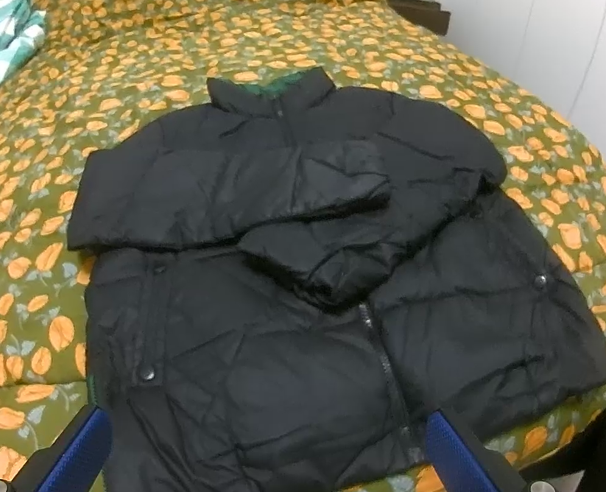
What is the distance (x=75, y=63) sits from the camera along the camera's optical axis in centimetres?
85.1

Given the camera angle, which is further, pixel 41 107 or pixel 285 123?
pixel 41 107

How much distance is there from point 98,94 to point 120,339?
2.059 ft

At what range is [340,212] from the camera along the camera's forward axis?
0.342 meters

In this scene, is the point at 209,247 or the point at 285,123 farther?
the point at 285,123

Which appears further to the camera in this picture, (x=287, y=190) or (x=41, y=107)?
(x=41, y=107)

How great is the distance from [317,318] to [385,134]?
29.5 cm

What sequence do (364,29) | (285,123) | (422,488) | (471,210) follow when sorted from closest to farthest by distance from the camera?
(422,488) < (471,210) < (285,123) < (364,29)

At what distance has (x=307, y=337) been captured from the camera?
285 mm

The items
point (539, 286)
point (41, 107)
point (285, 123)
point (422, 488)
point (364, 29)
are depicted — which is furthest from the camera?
point (364, 29)

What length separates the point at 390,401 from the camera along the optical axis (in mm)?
253

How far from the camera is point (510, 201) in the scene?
0.408 m

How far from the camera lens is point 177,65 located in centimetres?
76.5

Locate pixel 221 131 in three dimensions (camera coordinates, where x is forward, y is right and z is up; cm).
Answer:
(50.2, -11.0, 16.2)

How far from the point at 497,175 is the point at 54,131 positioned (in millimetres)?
729

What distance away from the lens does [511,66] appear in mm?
1427

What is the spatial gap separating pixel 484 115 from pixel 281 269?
1.750 feet

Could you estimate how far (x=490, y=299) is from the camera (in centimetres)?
31.2

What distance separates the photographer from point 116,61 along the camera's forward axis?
822mm

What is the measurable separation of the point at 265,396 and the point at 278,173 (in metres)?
0.233

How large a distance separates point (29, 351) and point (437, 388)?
1.247 feet

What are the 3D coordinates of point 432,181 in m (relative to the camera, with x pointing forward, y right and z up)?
(0.418, 0.150, 0.078)

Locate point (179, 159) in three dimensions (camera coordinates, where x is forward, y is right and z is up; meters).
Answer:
(0.423, -0.144, 0.107)
